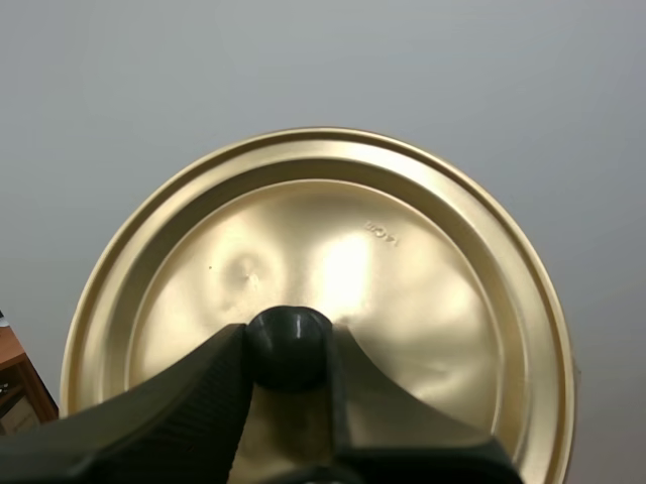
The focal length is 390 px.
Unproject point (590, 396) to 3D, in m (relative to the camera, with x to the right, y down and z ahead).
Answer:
(0.293, 0.175, 0.436)

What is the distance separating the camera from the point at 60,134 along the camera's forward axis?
0.440m

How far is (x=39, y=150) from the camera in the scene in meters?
0.444

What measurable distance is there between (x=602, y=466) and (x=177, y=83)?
0.657m

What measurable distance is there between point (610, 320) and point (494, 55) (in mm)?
305

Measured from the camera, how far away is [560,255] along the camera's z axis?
414mm

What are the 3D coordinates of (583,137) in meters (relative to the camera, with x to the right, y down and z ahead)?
(0.262, -0.107, 0.401)

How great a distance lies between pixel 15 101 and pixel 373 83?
0.399 metres

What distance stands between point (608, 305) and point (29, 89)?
0.671m

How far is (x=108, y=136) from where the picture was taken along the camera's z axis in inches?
17.27

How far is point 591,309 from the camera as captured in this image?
16.25 inches

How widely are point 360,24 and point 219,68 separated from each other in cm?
15.6

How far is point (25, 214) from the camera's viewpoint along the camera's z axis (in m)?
0.461

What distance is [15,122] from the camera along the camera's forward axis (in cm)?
43.8

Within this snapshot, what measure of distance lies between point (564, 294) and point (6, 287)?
657 millimetres

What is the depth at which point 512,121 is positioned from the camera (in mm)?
411

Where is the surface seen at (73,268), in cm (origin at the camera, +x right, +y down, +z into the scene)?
(-31.1, 3.3, 47.1)

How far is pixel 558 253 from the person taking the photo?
415 millimetres
